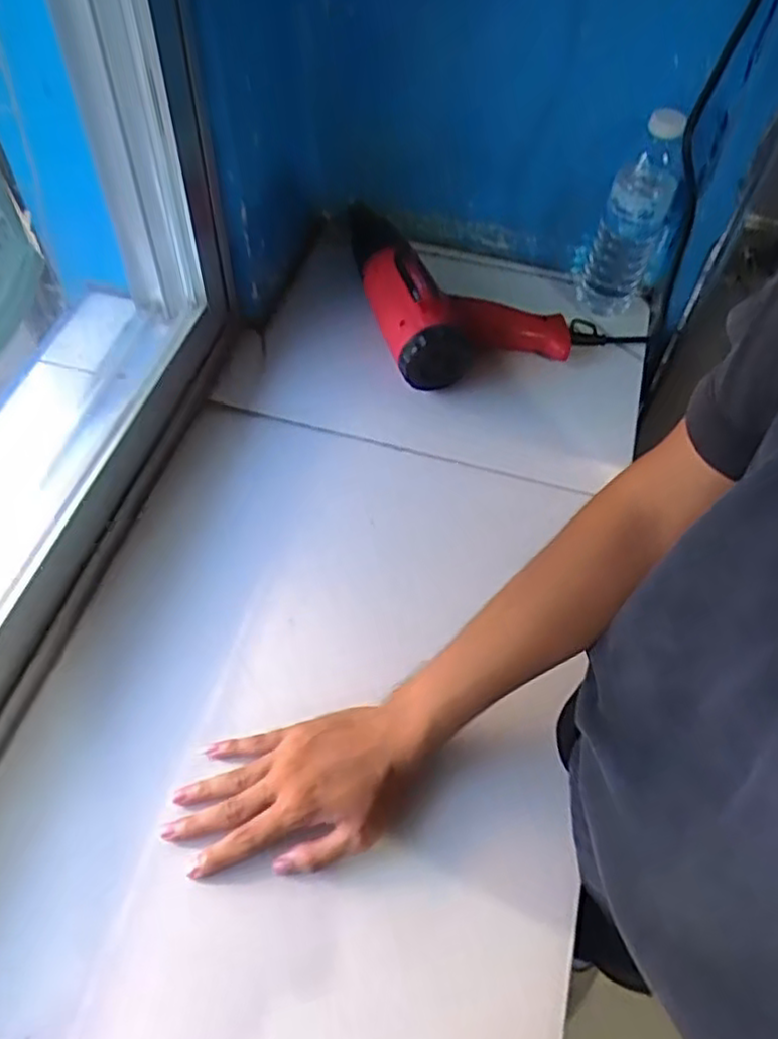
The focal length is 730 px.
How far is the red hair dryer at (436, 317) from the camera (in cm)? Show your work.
Edges: (349, 231), (569, 356)
Physical span ≈ 26.4 cm
Span in pixels = √((569 - 349)² + (356 - 231)²) = 253 px
Depth = focal length · physical span / span in pixels = 730 · 26.4 / 253 = 76.2 cm
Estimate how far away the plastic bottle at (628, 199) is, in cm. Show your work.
Edges: (675, 108), (598, 315)
Physical span ≈ 22.1 cm
Span in pixels = √((675 - 598)² + (315 - 108)²) = 221 px
Depth = focal length · physical span / span in pixels = 730 · 22.1 / 221 = 73.0 cm
